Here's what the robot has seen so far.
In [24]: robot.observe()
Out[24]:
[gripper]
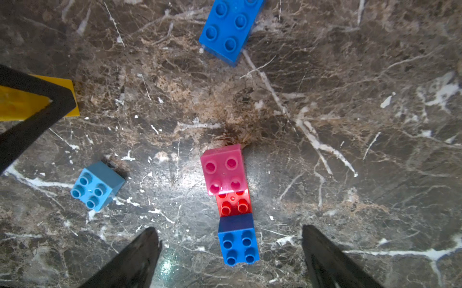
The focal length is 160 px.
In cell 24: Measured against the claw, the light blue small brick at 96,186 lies left.
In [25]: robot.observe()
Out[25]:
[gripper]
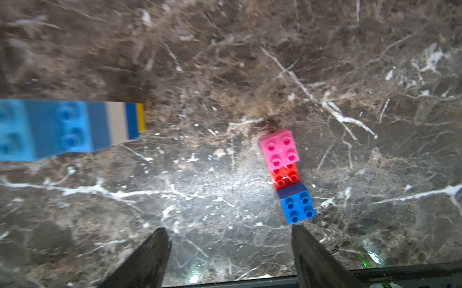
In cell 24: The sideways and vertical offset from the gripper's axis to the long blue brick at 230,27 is 0.1 cm to the left and 10.6 cm up.
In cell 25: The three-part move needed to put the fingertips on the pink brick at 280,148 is 5.0 cm to the right, 1.0 cm up and 8.4 cm forward.
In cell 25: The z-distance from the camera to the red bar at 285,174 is 19.1 cm.
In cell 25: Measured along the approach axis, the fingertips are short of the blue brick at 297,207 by 6.8 cm.
